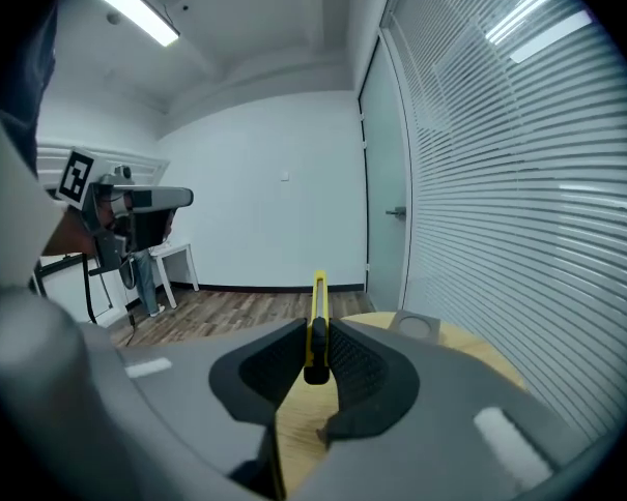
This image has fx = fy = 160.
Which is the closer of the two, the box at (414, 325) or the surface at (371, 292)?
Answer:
box at (414, 325)
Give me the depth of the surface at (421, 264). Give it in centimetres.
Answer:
69.9
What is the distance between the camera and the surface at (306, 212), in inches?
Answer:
68.1
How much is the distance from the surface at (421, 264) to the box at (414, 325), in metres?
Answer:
0.500
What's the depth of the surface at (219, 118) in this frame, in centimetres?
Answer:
149.5
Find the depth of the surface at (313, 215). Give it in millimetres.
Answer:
1730
